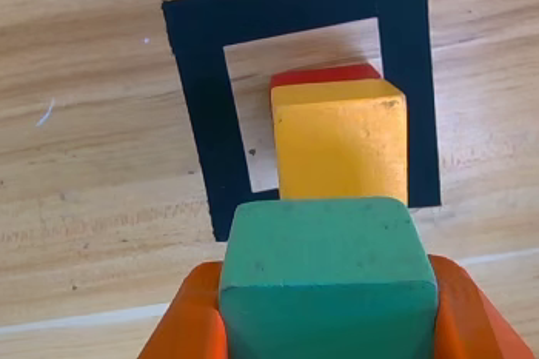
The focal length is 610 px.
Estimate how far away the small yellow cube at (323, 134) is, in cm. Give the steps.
True size ≈ 3.8 cm
Edge pixels: (274, 134), (407, 134)
Size in pixels = 407 - 274 = 133 px
Distance = focal length × true size / size in pixels = 610 × 3.8 / 133 = 17.4 cm
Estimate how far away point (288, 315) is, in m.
0.12
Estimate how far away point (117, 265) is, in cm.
28.1
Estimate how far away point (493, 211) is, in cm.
27.0
